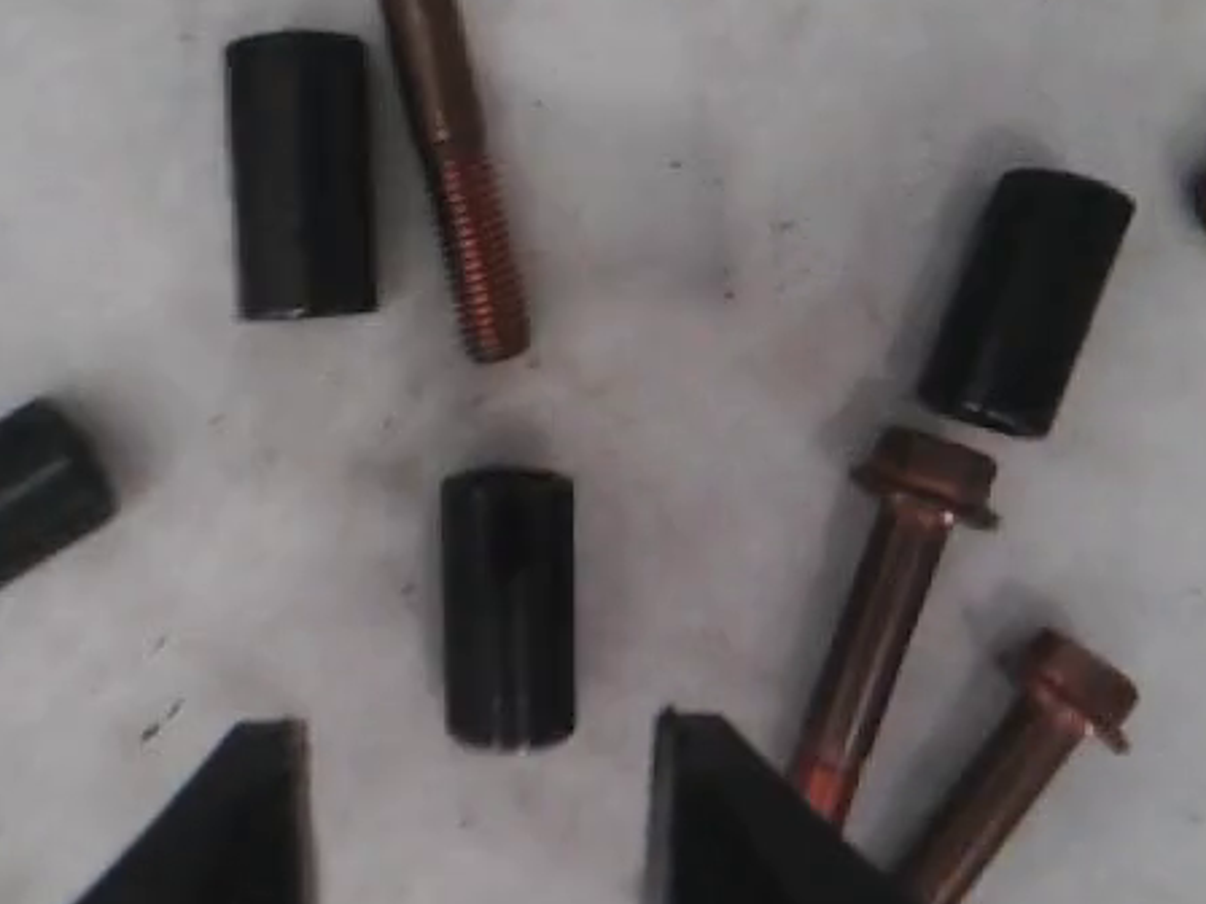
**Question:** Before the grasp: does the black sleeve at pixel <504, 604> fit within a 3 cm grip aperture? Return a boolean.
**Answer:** true

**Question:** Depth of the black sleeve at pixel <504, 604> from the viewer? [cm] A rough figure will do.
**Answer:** That's 17 cm.

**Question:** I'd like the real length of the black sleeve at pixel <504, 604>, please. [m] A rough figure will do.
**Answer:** It's about 0.04 m long.

